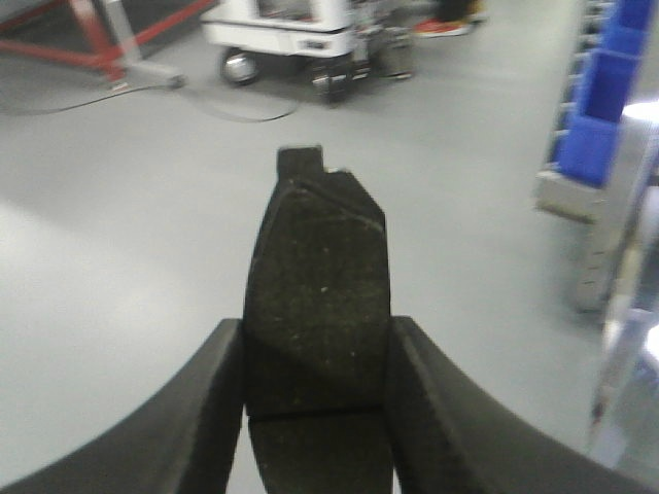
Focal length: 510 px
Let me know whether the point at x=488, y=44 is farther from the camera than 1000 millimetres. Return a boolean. true
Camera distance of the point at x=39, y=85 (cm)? Somewhere near 258 centimetres.
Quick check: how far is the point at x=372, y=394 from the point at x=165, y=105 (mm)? The distance is about 2359 millimetres.
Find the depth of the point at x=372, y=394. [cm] Roughly 12 centimetres.
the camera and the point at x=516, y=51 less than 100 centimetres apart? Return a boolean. false
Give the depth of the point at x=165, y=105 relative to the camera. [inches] About 90 inches.
